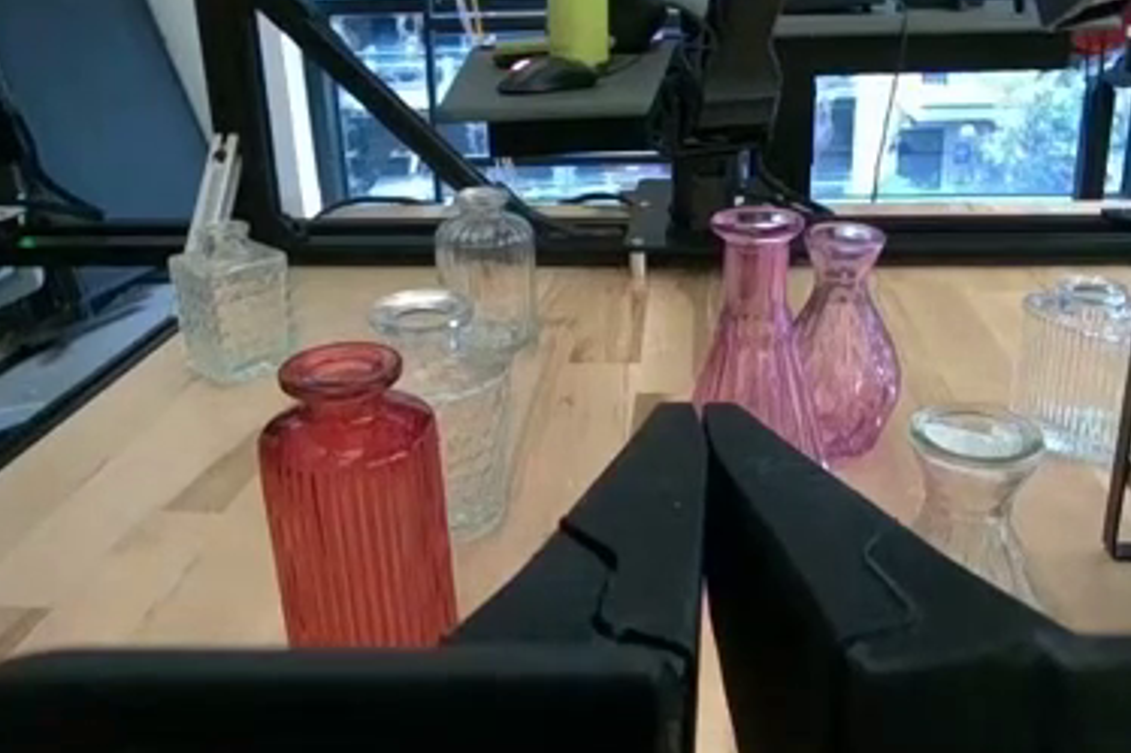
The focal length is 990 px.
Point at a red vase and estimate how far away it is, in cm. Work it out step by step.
Pixel: (346, 452)
Endpoints: (267, 508), (442, 488)
Apparent size = √((442 - 267)² + (508 - 488)²) = 176 px
Real size ≈ 4.9 cm
Depth = focal length × real size / apparent size = 990 × 4.9 / 176 = 27.6 cm
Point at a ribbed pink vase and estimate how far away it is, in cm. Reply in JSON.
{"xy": [751, 376], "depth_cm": 38.4}
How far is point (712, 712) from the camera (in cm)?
32.7
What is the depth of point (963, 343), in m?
0.614
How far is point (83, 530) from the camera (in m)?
0.440
